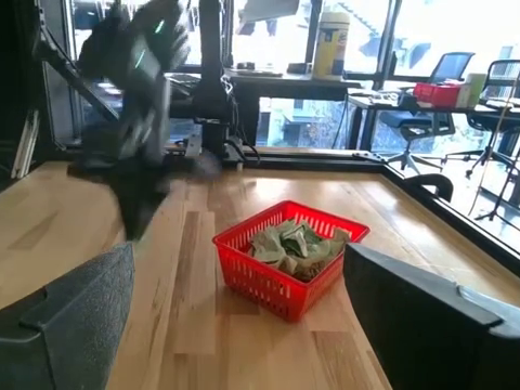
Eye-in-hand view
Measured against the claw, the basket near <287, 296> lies right.
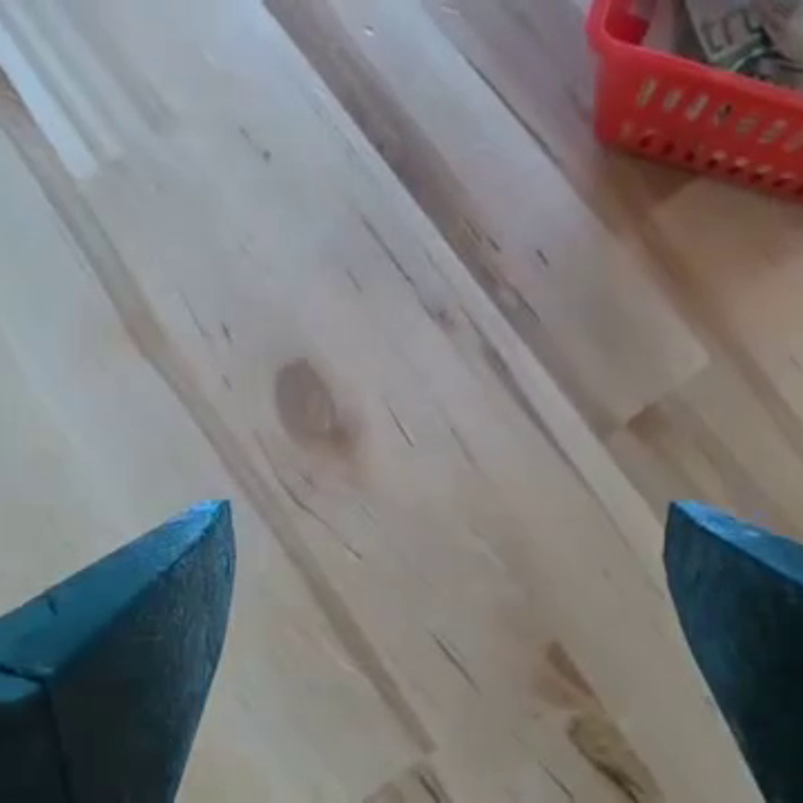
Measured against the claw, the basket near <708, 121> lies right.
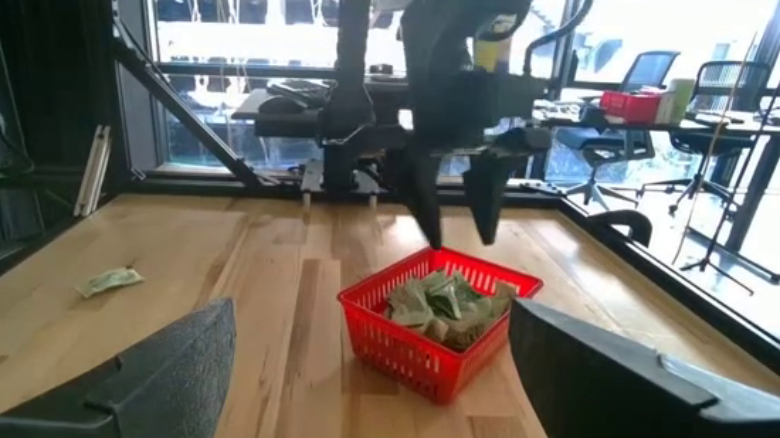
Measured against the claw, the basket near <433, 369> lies right.
